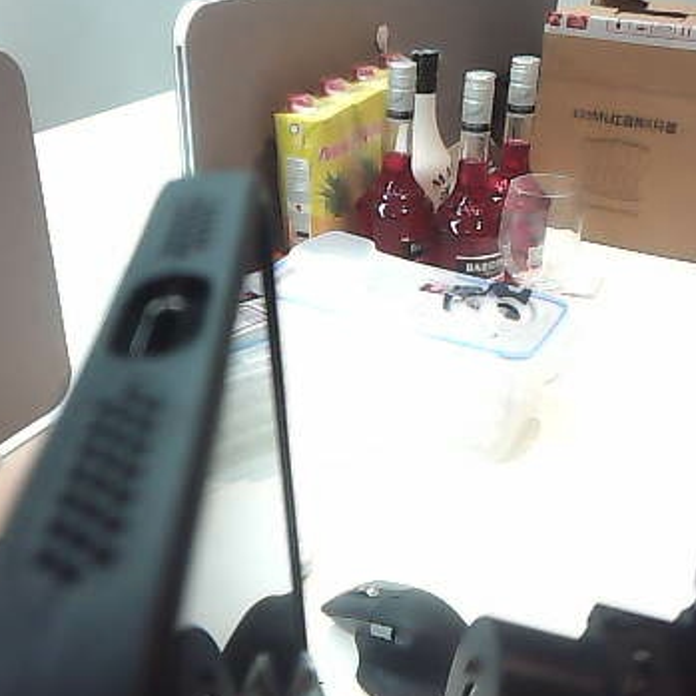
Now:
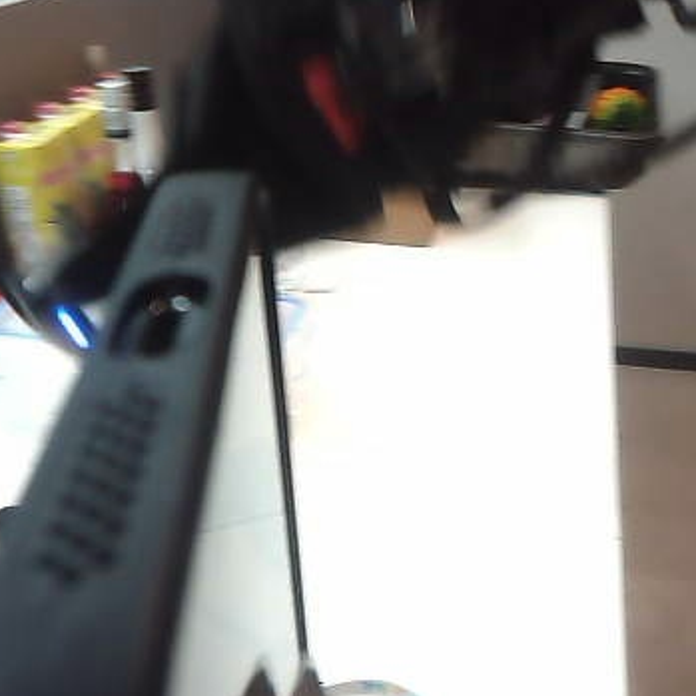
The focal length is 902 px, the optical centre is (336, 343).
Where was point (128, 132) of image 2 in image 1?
[410, 114]
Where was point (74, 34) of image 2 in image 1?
[366, 14]
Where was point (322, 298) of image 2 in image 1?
[581, 304]
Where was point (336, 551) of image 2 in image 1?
[572, 569]
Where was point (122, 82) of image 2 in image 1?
[409, 64]
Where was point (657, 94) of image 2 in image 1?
out of view
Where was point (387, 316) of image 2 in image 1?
[648, 331]
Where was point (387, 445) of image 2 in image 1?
[637, 469]
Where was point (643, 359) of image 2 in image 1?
out of view
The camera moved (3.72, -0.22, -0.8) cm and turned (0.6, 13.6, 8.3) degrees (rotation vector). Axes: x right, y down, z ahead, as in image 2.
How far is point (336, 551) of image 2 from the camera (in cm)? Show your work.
In image 1: (572, 569)
Lens distortion: small
Corrected for the turn = (572, 569) rotated by (-0.6, -13.6, -8.3) degrees = (383, 551)
Shift in x = 383 - 336 = 47 px
Pixels from centre = 383 - 336 = 47 px
Depth = (focal length * move right - pixels from centre * move ahead) / shift = (902 * 3.72 - 47 * (-0.8)) / 47 = (3355.44 - (-37.6)) / 47 = 3393.04 / 47 = 72.2 cm
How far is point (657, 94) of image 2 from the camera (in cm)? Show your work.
In image 1: out of view, so can't triangulate
Estimated depth ~ 165.5 cm
